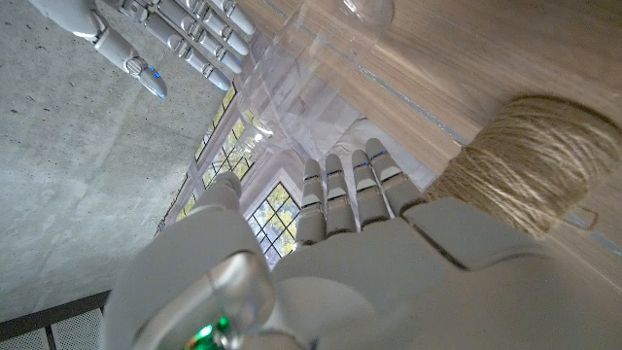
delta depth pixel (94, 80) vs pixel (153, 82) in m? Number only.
0.423
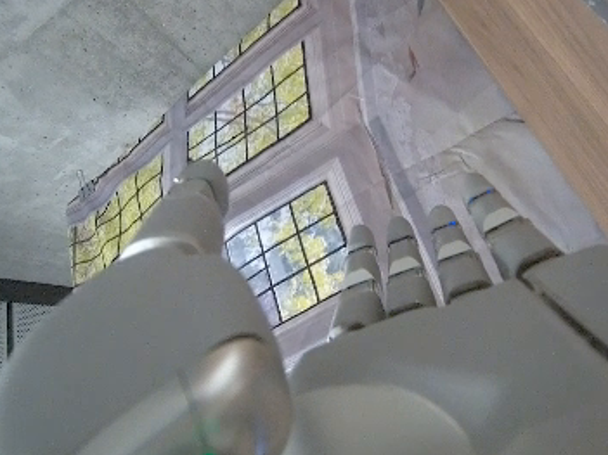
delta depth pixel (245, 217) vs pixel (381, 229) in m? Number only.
0.131
